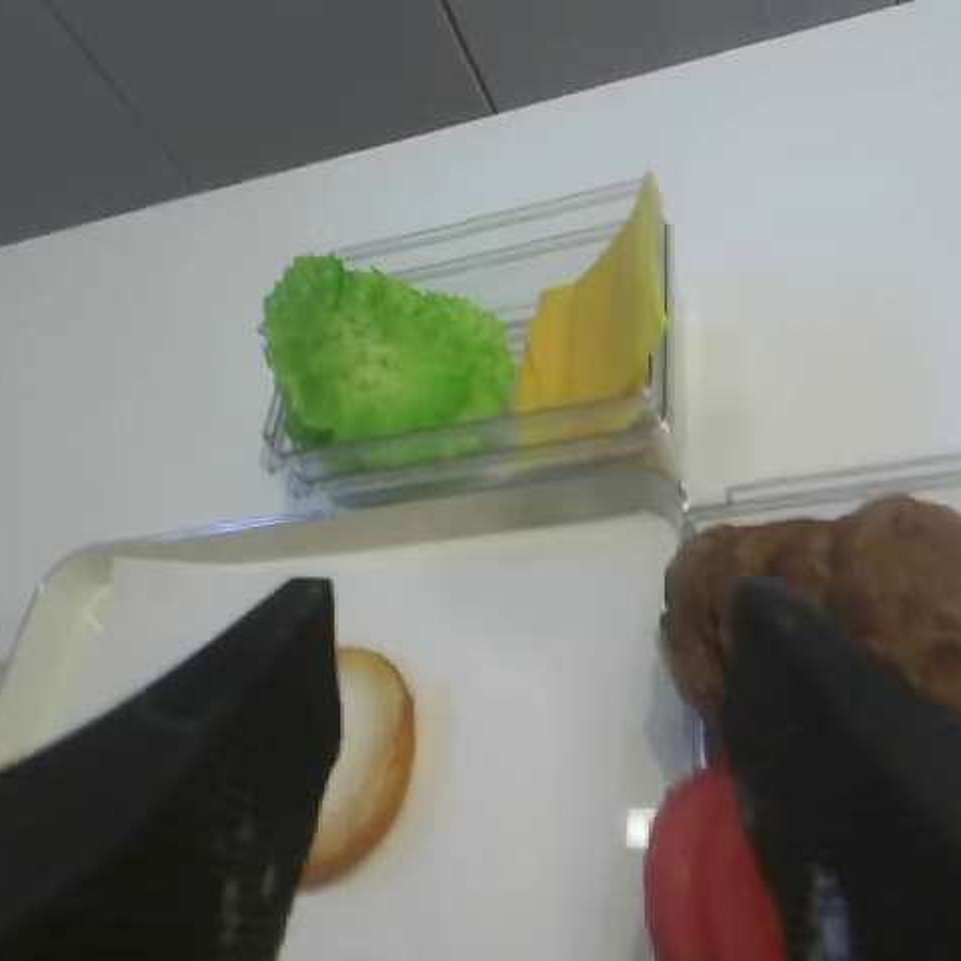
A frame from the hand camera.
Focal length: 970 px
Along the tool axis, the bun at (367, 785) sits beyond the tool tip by 219 millimetres.
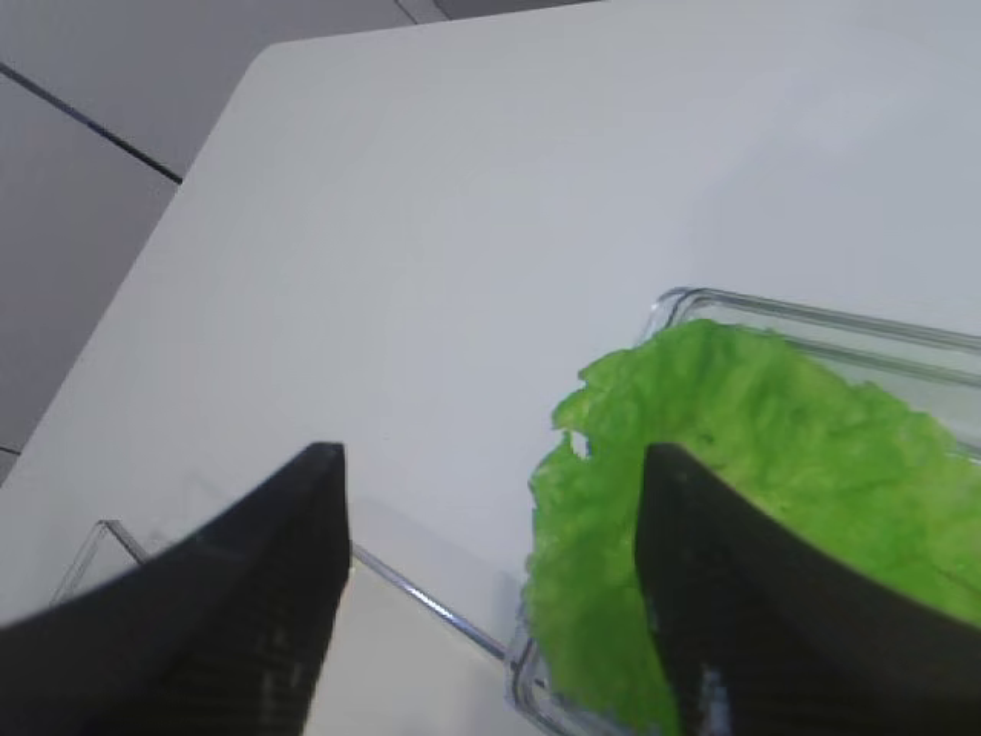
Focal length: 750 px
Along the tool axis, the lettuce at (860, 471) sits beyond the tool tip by 79 millimetres.
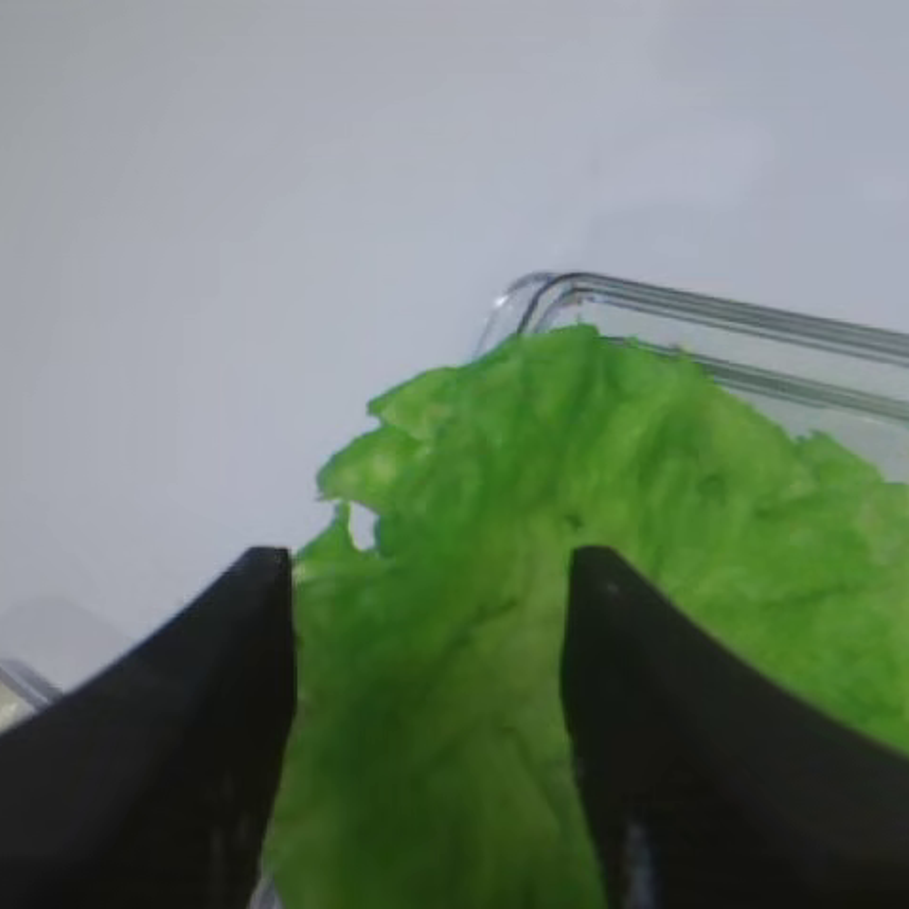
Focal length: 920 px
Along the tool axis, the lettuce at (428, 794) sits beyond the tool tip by 9 millimetres.
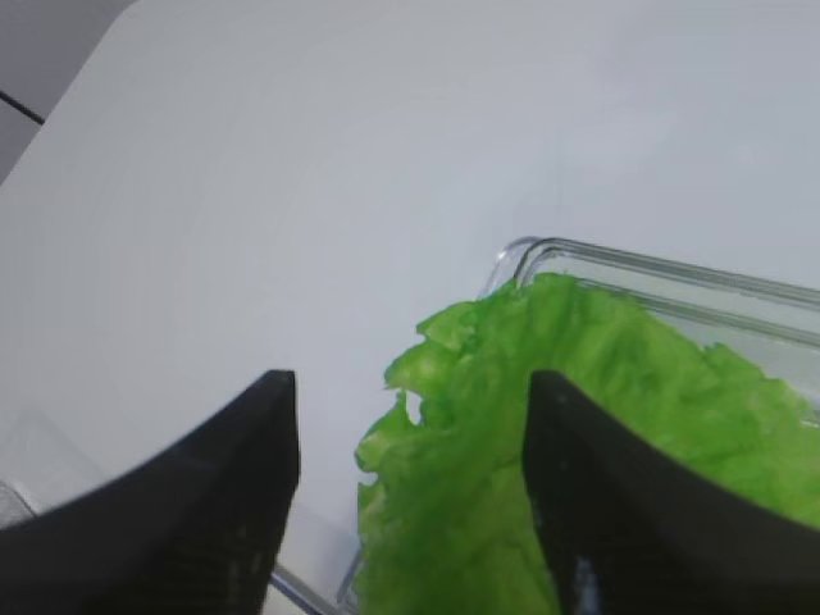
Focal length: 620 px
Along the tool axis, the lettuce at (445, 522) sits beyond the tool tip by 16 millimetres.
